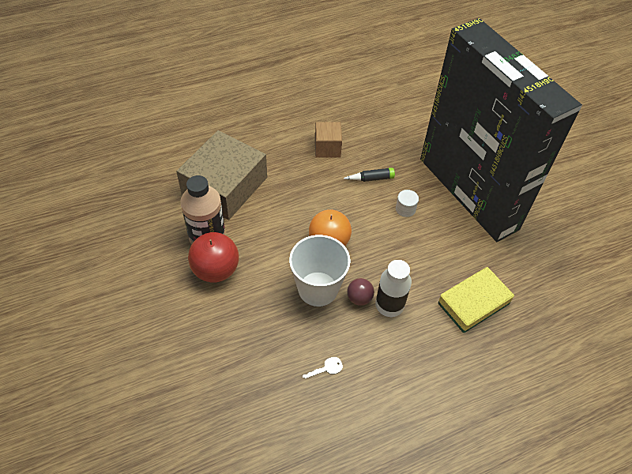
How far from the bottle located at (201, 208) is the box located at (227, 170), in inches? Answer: 4.5 inches
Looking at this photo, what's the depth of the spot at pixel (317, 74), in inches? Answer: 48.3 inches
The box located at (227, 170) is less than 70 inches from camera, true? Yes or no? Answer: yes
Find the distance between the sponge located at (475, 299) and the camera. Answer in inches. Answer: 36.2 inches
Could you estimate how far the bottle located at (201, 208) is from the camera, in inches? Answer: 35.8 inches
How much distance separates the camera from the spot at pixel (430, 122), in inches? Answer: 40.6 inches
